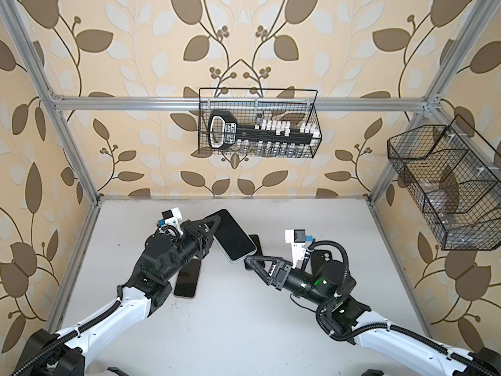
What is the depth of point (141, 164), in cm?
114.0
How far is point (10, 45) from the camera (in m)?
0.78
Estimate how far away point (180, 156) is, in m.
1.10
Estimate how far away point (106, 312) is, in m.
0.52
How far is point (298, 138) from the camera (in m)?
0.83
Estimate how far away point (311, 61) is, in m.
0.85
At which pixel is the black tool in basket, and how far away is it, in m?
(224, 132), 0.852 m
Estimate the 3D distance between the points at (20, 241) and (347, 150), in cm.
112.4
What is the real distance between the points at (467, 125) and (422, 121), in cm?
21.3
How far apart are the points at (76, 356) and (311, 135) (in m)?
0.78
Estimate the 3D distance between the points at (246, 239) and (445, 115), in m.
0.73
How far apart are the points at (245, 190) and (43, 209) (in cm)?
74.8
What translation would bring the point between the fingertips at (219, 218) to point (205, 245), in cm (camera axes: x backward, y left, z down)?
4.7, 3.4, 6.7
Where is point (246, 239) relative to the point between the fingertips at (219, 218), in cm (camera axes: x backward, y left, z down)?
3.5, -6.5, 5.2
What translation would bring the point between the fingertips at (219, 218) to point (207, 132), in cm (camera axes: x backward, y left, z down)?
-10.8, 3.3, -25.5
